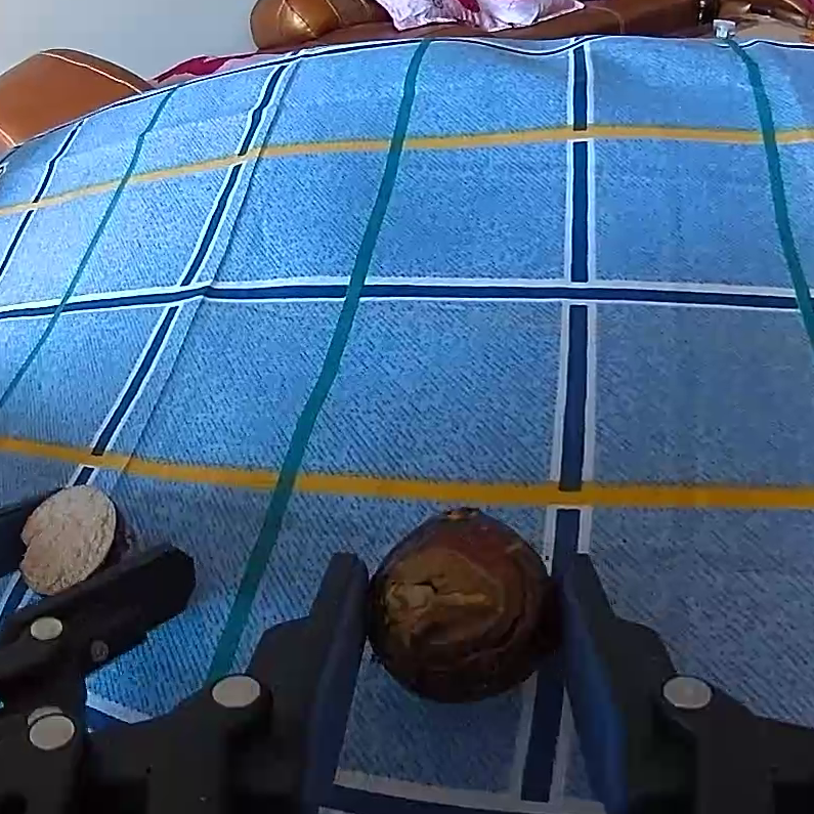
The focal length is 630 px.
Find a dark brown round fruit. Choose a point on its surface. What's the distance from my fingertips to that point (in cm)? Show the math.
Where the fingertips would meet: pixel (460, 582), depth ≈ 12.9 cm
Dark brown round fruit: pixel (461, 602), depth ≈ 10.7 cm
Forward = object depth − fingertip depth = 10.7 − 12.9 = -2.2 cm
Right of the fingertips ≈ 0.0 cm
Down from the fingertips ≈ -0.3 cm
Straight-line distance = √(forward² + right² + down²) = √((-2.2)² + 0.0² + (-0.3)²) = 2.2 cm
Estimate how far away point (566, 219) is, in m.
0.222
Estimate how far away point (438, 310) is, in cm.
20.6
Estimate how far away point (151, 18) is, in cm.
178.9
